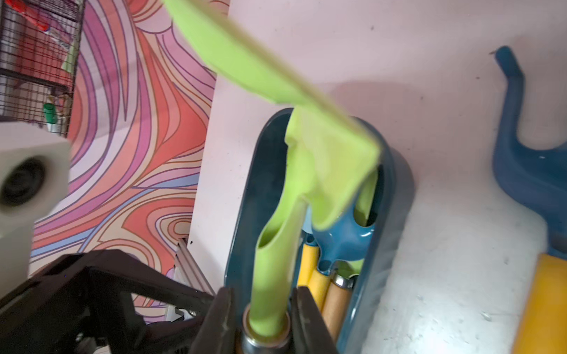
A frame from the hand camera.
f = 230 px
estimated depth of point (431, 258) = 0.190 metres
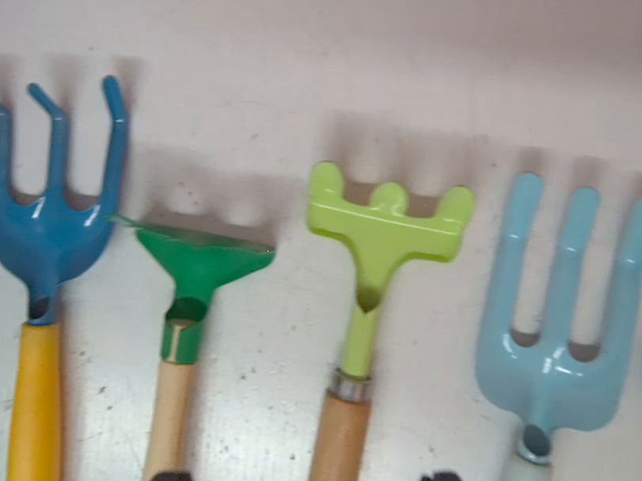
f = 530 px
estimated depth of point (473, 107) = 0.249 metres
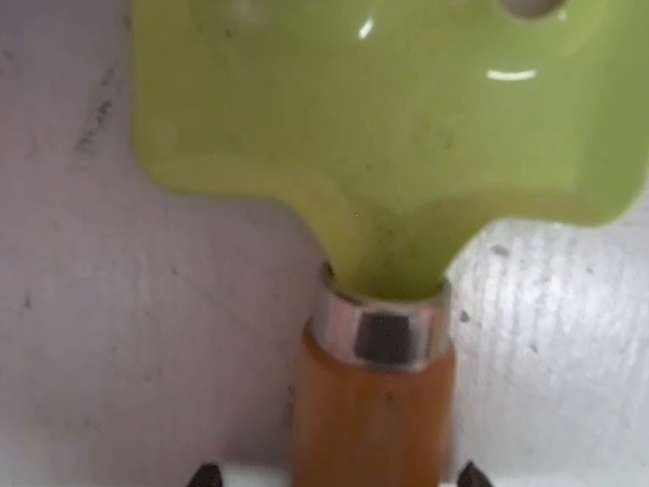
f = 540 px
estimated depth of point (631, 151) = 0.075 metres
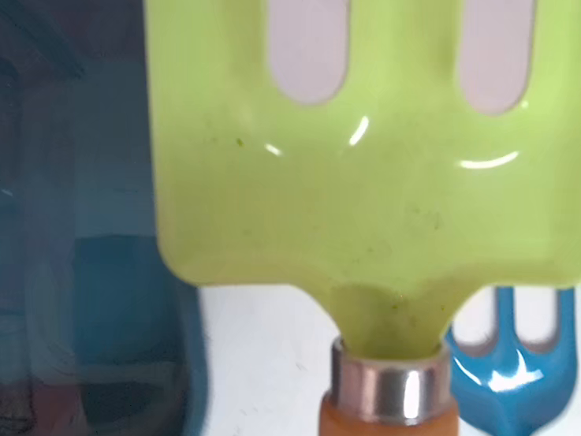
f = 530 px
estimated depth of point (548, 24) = 0.074 metres
